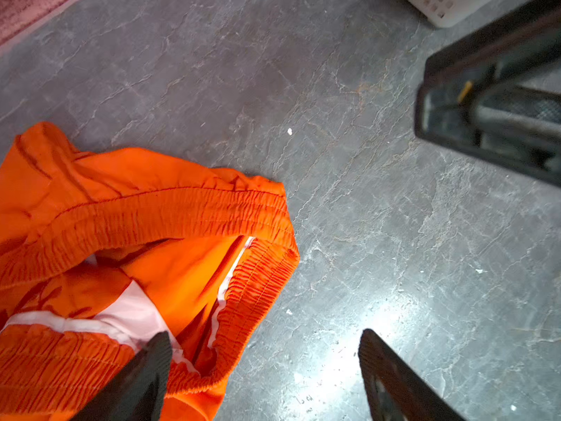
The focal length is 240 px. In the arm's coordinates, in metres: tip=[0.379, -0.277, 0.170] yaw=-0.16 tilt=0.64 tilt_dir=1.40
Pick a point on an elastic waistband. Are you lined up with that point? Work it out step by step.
Elastic waistband: at (155, 215)
Going straight down, the gripper lands at: (260, 292)
Error right in the picture: about -0.103 m
Error up in the picture: about 0.068 m
Picture right, in the arm's axes = (cos(yaw), sin(yaw)) = (cos(-0.16), sin(-0.16)) = (0.987, -0.159)
Picture up, in the arm's axes = (-sin(yaw), cos(yaw)) = (0.159, 0.987)
Move = error right * picture right + error up * picture up = -0.103 * (0.987, -0.159) + 0.068 * (0.159, 0.987) = (-0.091, 0.083) m
New position = tip + move = (0.379, -0.277) + (-0.091, 0.083) = (0.288, -0.194) m
Distance to move = sqrt((-0.091)^2 + 0.083^2) = 0.123 m
Lined up (within 0.02 m)? 0.123 >= 0.02, so no
